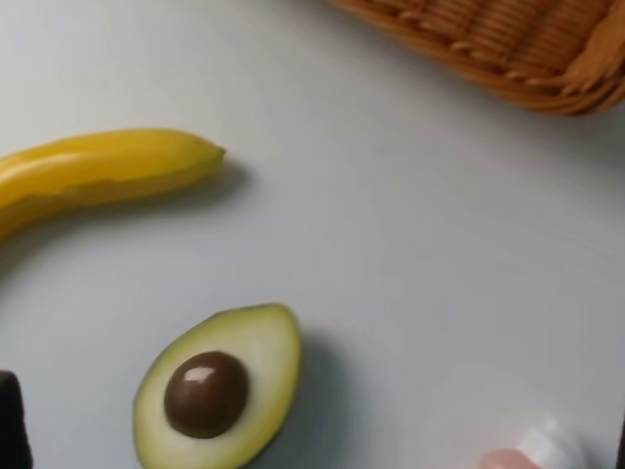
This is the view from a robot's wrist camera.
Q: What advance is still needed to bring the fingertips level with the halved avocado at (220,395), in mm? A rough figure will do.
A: 167 millimetres.
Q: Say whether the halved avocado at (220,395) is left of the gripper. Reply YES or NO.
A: YES.
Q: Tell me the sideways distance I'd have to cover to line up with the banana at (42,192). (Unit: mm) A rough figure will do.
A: 120 millimetres left.
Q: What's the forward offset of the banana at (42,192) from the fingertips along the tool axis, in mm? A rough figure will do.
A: 233 millimetres.
